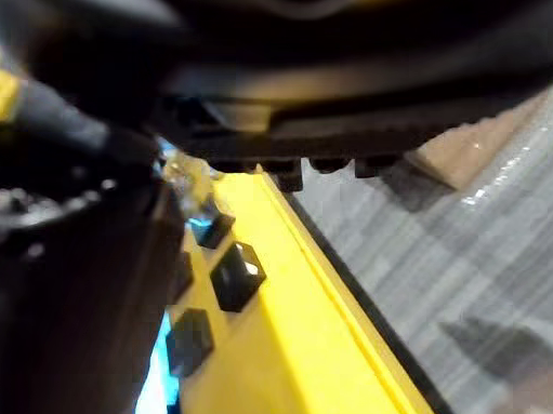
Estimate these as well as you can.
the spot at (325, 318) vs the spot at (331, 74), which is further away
spot at (325, 318)

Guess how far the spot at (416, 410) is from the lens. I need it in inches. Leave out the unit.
16.7

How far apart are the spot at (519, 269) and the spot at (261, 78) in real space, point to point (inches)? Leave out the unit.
27.8

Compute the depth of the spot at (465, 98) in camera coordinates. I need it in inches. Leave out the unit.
1.8

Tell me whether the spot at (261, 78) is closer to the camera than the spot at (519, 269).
Yes.

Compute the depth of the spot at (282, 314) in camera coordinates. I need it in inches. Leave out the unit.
23.9

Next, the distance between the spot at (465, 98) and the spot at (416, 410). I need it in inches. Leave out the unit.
19.7

